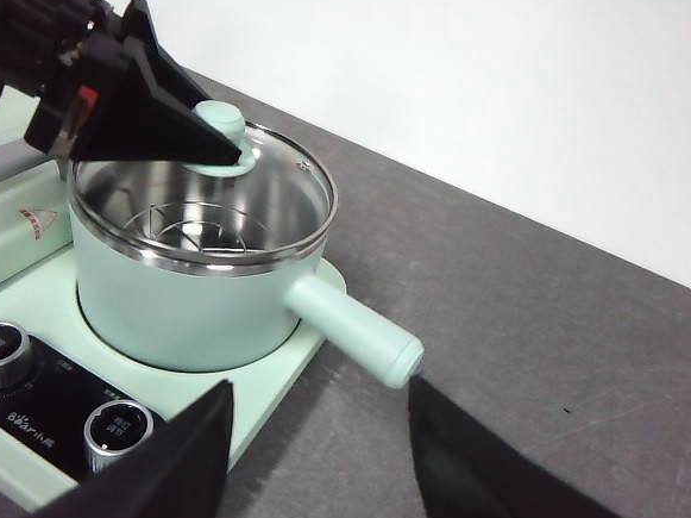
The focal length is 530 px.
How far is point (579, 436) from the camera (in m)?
0.43
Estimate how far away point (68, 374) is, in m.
0.30
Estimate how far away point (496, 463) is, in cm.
8.3
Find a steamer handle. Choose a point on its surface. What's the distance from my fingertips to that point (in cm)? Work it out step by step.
Where the fingertips would meet: at (324, 396), depth ≈ 12.3 cm
Steamer handle: at (355, 326), depth ≈ 29.9 cm
Forward = object depth − fingertip depth = 29.9 − 12.3 = 17.6 cm
Right of the fingertips ≈ 1.9 cm
Down from the fingertips ≈ 0.4 cm
Distance = √(forward² + right² + down²) = √(17.6² + 1.9² + 0.4²) = 17.7 cm
